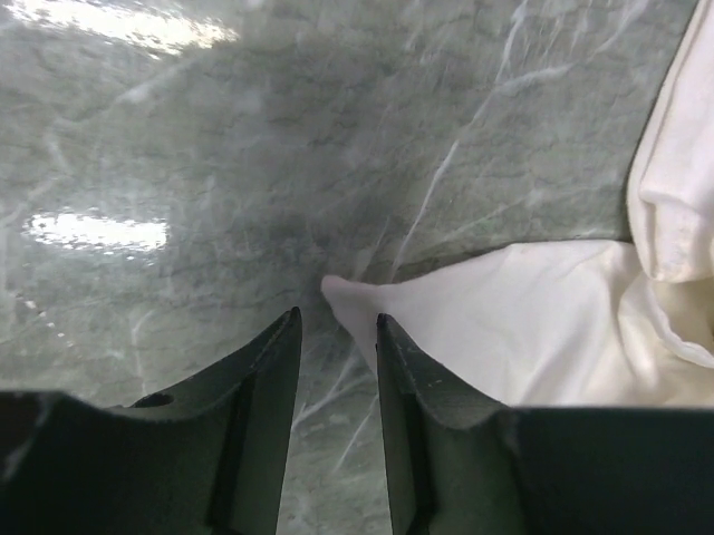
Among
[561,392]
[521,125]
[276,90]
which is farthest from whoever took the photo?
[561,392]

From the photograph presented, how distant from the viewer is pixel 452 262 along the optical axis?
0.171 m

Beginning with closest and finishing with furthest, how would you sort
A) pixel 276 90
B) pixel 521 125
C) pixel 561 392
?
pixel 276 90
pixel 521 125
pixel 561 392

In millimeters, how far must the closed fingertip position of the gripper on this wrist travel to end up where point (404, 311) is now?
30

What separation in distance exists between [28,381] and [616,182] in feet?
0.763

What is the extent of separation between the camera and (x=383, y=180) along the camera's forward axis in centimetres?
15.2

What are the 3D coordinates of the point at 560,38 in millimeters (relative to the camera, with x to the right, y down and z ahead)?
(70, -80, 148)

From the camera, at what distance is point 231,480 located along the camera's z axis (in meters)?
0.071

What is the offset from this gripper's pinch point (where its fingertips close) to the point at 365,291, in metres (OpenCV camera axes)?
(0.009, -0.010, 0.009)

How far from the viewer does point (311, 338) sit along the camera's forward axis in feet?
0.554

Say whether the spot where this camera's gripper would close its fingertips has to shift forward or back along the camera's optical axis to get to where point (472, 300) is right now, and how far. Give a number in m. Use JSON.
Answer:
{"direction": "forward", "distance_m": 0.026}

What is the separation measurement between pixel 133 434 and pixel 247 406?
3.8cm

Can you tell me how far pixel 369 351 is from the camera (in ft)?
0.579

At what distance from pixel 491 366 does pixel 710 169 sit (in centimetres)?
11.7

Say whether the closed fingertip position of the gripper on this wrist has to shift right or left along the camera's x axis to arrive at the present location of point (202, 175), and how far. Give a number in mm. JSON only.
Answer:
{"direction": "left", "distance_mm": 42}

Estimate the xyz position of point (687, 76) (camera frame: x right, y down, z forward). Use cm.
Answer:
(12.5, -7.3, 16.2)

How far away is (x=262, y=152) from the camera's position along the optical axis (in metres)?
0.139

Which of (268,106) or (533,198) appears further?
(533,198)

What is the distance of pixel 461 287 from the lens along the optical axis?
17.0 centimetres

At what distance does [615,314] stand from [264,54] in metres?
0.176

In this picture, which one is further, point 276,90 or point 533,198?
point 533,198

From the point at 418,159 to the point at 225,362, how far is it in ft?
0.313

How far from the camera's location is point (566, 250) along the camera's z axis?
179mm

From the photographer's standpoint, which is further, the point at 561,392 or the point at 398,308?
the point at 561,392

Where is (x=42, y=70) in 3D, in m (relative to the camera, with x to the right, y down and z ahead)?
(-0.084, -0.054, 0.117)

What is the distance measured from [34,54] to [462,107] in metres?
0.127

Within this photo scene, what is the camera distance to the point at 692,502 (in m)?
0.029
